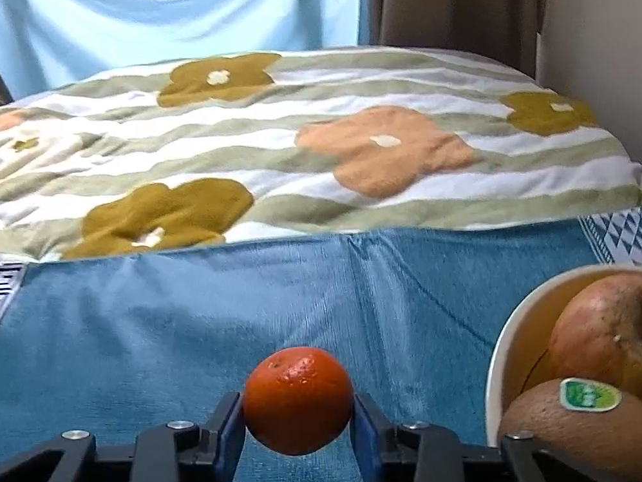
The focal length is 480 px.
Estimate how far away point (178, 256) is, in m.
0.300
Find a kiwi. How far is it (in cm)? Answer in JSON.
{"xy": [625, 441], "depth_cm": 11.9}
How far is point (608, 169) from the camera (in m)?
0.643
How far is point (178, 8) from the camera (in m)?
1.258
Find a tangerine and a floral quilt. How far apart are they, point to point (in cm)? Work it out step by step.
Tangerine: at (299, 392), depth ≈ 12.5 cm
Floral quilt: at (353, 139), depth ≈ 77.1 cm
Difference across the image ≈ 29.3 cm
Depth difference = 77.1 - 12.5 = 64.6 cm
Total distance = √(difference across the image² + depth difference²) = √(29.3² + 64.6²) = 70.9 cm
